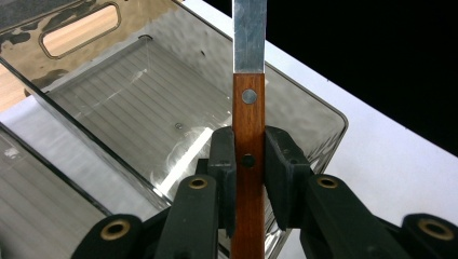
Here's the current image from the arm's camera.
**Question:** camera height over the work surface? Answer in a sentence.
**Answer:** It's 8.9in up.

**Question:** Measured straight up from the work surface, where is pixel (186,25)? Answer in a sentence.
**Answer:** It's 2.1in up.

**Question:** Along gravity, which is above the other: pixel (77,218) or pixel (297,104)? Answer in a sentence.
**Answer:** Pixel (297,104) is higher.

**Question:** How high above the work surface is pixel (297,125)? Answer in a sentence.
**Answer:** It's 1.1in up.

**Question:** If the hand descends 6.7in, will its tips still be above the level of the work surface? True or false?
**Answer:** False

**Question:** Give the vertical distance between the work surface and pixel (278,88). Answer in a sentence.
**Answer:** It's 2.2in up.

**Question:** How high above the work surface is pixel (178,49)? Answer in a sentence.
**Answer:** Its height is 0.6in.

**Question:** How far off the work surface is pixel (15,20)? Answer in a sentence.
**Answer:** It's 3.1in up.

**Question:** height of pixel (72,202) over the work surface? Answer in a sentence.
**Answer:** It's 0.0in up.

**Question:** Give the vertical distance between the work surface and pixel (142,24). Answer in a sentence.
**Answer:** It's 0.8in up.

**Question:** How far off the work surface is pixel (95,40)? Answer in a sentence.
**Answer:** Its height is 1.2in.

